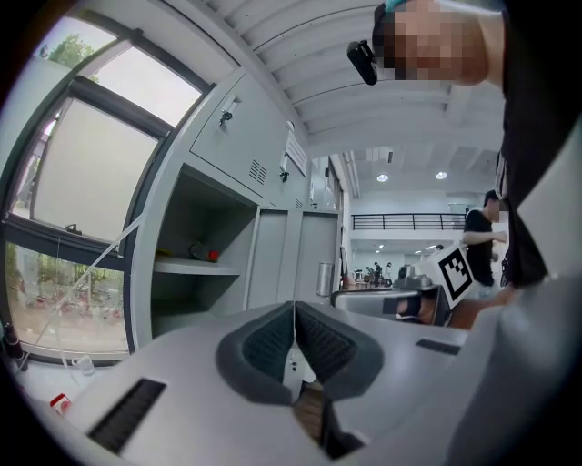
Input: How far does point (225, 128) lie from the point of view of this shot?
A. 12in B. 22in
Output: A
Input: delta depth point (271, 120) vs point (187, 134)?
A. 5in B. 9in C. 3in
Output: B
Input: Compare the depth of point (403, 149) and point (389, 167); which is closer to the camera?
A. point (389, 167) B. point (403, 149)
Output: B
Input: closer to camera: point (379, 259) or point (276, 187)?
A. point (276, 187) B. point (379, 259)
Output: A
Input: How long would a straight line from point (389, 167) to point (276, 187) be?
A. 131in B. 197in C. 439in D. 294in
Output: B
Input: Could you work out the distance between point (187, 134) and point (403, 149)?
A. 192in B. 298in
Output: A
